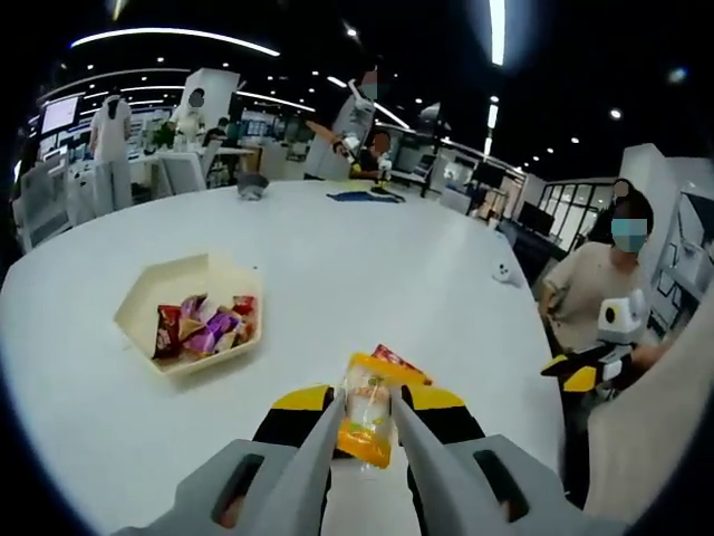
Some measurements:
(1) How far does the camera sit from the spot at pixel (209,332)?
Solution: About 213 mm.
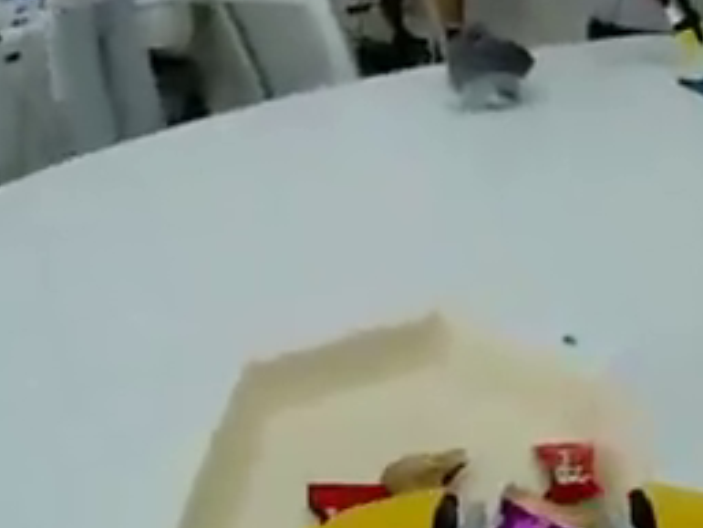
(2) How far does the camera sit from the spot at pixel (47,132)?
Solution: About 2075 mm.
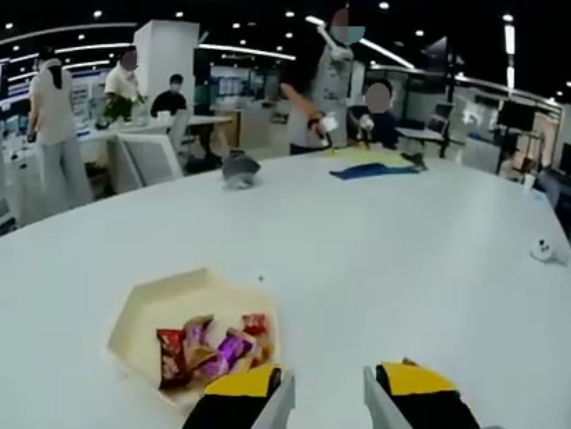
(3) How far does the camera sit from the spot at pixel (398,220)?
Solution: About 676 mm.
